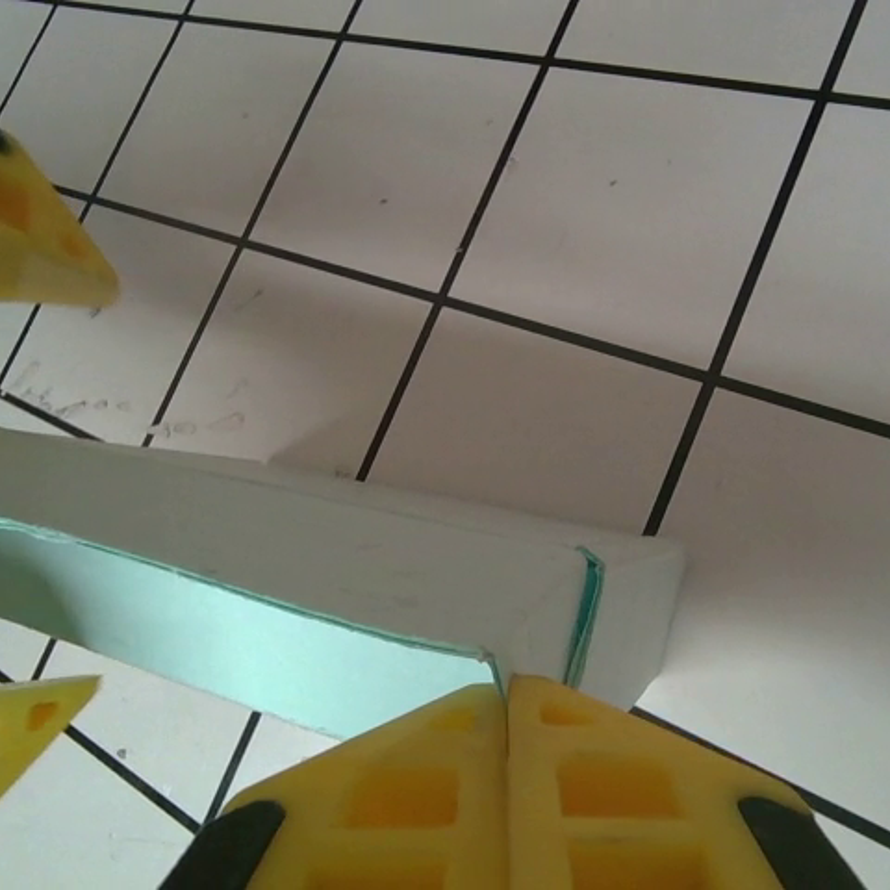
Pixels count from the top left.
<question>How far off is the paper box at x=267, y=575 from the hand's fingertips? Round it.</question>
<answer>It measures 4 cm.</answer>
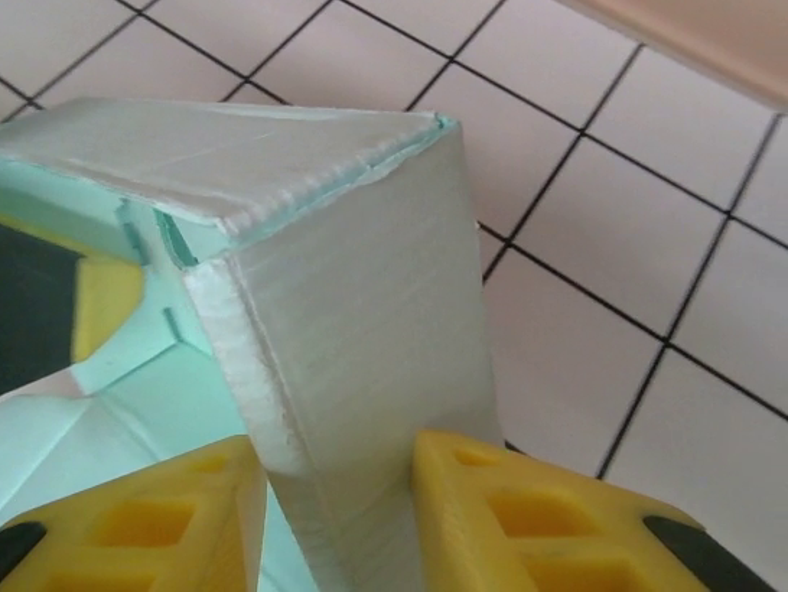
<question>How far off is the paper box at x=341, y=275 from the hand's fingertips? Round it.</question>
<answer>It measures 3 cm.</answer>
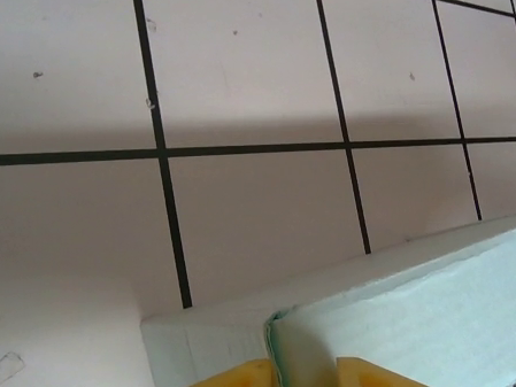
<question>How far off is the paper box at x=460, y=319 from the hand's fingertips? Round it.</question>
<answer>It measures 5 cm.</answer>
